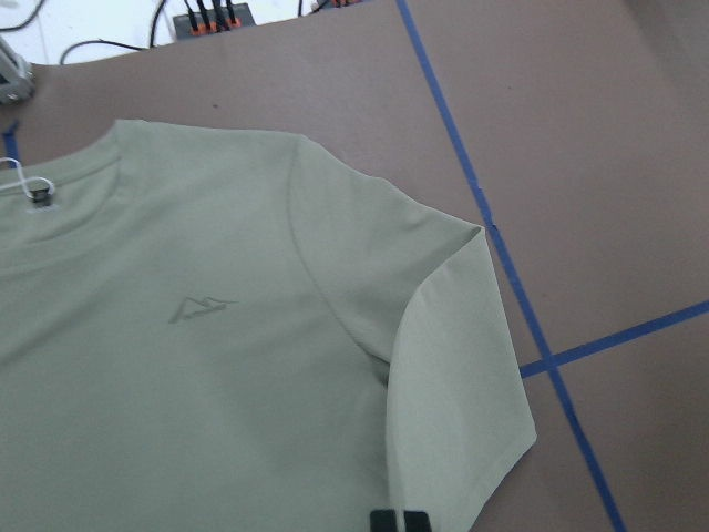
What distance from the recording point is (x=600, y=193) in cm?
49.7

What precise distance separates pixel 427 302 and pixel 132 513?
10.80 inches

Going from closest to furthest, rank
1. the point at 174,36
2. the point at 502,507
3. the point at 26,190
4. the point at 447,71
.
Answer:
the point at 502,507, the point at 26,190, the point at 447,71, the point at 174,36

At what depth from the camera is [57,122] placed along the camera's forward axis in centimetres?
47.0

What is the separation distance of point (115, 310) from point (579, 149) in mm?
458

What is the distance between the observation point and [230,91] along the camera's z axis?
1.624 ft

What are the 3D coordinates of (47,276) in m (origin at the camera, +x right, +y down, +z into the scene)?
(-0.260, 0.010, 0.431)

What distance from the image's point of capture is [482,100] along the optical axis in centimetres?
51.6

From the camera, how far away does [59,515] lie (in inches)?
14.96

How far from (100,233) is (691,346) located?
53.5 centimetres

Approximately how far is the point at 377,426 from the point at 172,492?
0.542 ft

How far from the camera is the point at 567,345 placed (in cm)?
45.2

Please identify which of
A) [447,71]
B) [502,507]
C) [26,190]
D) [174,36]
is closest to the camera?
[502,507]

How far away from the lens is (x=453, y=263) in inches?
17.08

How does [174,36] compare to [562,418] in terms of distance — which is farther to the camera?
[174,36]

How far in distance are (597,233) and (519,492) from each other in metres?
0.246

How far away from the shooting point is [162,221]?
45.3cm

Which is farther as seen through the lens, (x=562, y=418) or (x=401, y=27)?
(x=401, y=27)

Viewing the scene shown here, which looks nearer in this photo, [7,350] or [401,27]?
[7,350]

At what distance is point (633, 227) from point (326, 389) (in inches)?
12.90

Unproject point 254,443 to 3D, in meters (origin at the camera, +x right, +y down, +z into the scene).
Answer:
(-0.081, 0.142, 0.406)

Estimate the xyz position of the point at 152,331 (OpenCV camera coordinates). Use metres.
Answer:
(-0.169, 0.056, 0.425)

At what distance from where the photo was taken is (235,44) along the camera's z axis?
1.674 ft
